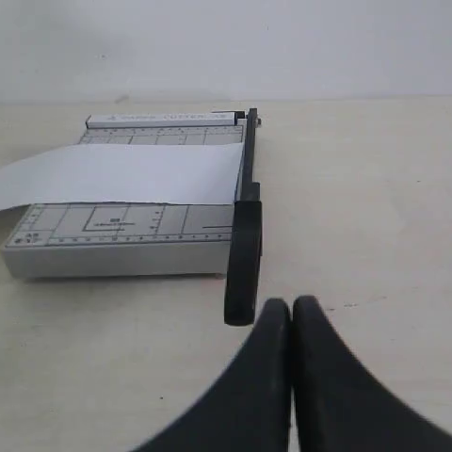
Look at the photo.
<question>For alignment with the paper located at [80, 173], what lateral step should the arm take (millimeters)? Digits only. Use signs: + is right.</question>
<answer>-197</answer>
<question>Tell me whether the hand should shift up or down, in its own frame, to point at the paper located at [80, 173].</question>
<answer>down</answer>
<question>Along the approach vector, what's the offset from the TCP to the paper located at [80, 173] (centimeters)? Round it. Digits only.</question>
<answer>33</answer>
